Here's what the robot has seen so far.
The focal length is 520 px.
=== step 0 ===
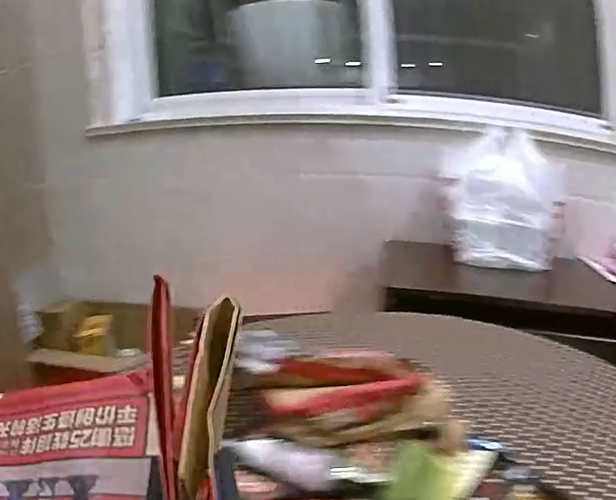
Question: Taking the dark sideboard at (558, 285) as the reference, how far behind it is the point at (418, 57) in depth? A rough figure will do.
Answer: 13 inches

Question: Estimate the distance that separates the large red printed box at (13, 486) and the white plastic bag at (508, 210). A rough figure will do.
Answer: 42 inches

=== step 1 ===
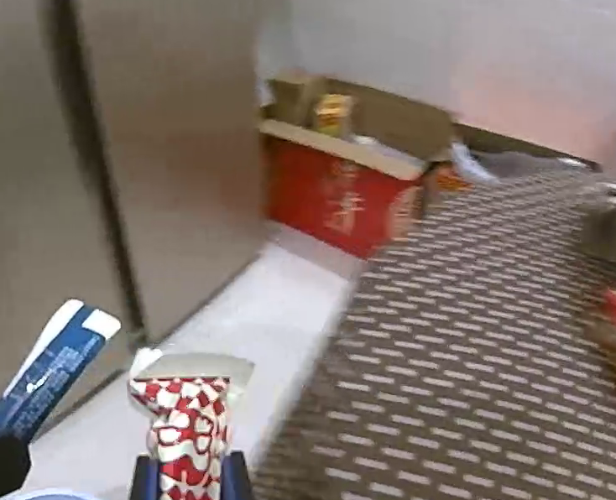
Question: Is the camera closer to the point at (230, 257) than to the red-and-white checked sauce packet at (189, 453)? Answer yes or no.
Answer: no

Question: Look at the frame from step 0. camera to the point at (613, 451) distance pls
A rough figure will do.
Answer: 13 inches

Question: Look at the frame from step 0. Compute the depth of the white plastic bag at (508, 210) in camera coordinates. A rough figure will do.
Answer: 41 inches

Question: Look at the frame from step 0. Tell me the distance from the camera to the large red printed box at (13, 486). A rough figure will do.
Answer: 5 inches

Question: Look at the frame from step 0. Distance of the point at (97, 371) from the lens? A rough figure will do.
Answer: 48 inches

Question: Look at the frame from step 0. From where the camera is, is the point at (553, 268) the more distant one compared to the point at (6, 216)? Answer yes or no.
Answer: no

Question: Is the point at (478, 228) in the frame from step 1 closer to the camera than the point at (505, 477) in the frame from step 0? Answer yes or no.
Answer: no

